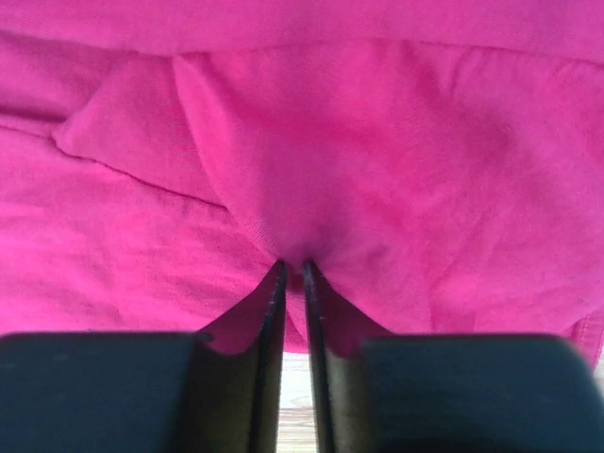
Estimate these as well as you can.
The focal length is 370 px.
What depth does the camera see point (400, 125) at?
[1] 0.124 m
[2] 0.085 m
[1]
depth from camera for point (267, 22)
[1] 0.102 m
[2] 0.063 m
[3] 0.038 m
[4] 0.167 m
[1]
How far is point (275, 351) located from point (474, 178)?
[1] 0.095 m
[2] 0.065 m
[1]
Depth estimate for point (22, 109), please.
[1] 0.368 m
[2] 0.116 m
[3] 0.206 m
[2]
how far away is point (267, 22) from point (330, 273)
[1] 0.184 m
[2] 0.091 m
[2]
